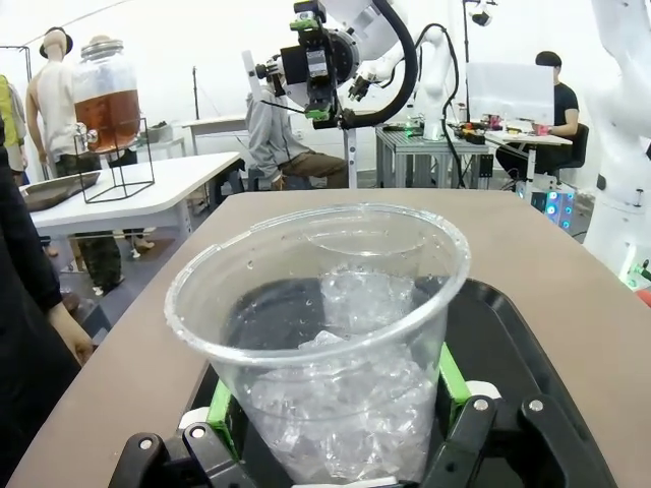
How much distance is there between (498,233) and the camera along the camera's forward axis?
1.671 feet

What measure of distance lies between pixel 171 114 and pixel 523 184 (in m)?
3.413

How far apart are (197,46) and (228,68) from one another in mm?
436

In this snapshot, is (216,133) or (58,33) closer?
(58,33)

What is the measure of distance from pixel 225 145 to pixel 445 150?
208.5 centimetres

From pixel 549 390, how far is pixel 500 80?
235.0 cm

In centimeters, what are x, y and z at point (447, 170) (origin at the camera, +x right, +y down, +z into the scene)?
(74.3, -49.1, 214.9)

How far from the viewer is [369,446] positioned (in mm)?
101

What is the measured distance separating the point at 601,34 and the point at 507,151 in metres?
2.272

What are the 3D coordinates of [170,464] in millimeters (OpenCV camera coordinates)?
(-45, 61, 86)

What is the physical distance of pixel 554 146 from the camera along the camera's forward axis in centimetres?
225.3

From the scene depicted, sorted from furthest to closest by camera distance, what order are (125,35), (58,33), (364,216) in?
(125,35) > (58,33) > (364,216)

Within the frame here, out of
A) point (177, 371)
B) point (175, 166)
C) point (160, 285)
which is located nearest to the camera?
point (177, 371)

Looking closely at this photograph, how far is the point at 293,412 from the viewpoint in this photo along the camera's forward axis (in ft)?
0.300

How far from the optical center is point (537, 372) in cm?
24.5

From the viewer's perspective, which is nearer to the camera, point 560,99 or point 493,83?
point 493,83

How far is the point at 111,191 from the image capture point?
821 mm

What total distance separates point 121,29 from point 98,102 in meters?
3.753

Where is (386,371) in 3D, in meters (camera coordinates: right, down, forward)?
(0.015, 0.031, 0.089)

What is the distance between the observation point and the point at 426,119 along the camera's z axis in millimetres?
2148

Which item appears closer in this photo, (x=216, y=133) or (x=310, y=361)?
(x=310, y=361)

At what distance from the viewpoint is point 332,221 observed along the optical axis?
15.3 cm

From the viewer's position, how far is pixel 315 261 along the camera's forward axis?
15.6 centimetres
